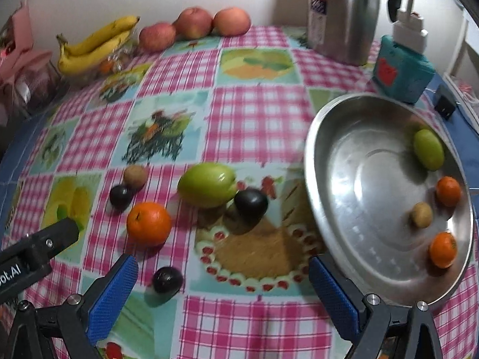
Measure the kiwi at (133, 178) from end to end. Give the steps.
True span ≈ 2.4 cm
Edge pixels: (131, 188), (138, 164)
Apparent span = √((138 - 131)² + (188 - 164)²) = 25 px
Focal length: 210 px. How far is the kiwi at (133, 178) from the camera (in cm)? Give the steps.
Depth = focal length × true span / apparent span = 210 × 2.4 / 25 = 20.2 cm
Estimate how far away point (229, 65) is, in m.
0.26
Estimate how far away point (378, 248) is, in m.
0.14
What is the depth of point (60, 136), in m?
0.28
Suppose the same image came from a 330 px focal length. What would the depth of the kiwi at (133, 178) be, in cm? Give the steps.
Depth = focal length × true span / apparent span = 330 × 2.4 / 25 = 31.7 cm
